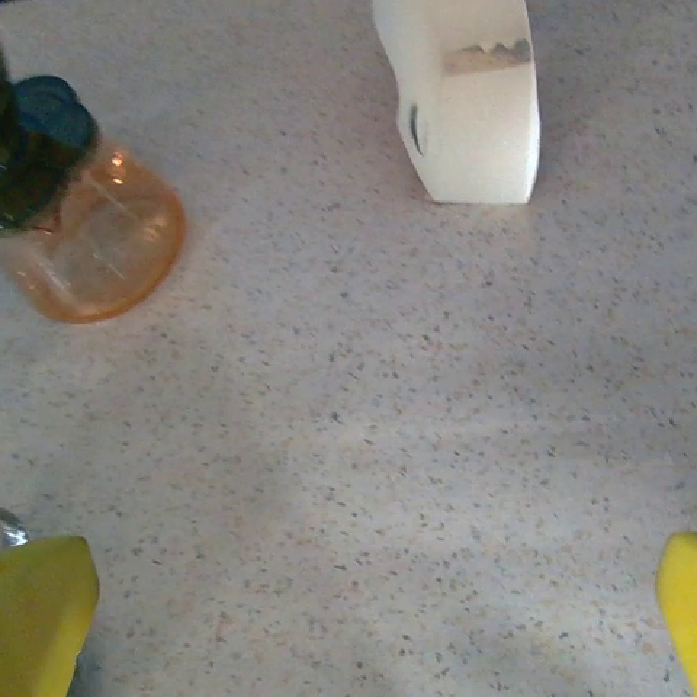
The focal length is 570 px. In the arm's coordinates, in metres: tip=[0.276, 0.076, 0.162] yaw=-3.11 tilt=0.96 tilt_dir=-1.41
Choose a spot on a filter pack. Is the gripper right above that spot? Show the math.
Filter pack: at (474, 102)
Going straight down, the gripper lands at: (443, 619)
Gap right in the picture ~ 0.033 m
Gap up in the picture ~ 0.214 m
Picture right, in the arm's axes = (cos(yaw), sin(yaw)) = (cos(-3.11), sin(-3.11)) = (-1.000, -0.032)
Picture up, in the arm's axes = (-sin(yaw), cos(yaw)) = (0.032, -1.000)
Move = gap right * picture right + gap up * picture up = 0.033 * (-1.000, -0.032) + 0.214 * (0.032, -1.000) = (-0.026, -0.215) m
Goal = tip + move = (0.276, 0.076) + (-0.026, -0.215) = (0.250, -0.139) m
Length of the move = sqrt((-0.026)**2 + (-0.215)**2) = 0.217 m
Lined up (within 0.02 m)? 0.217 >= 0.02, so no
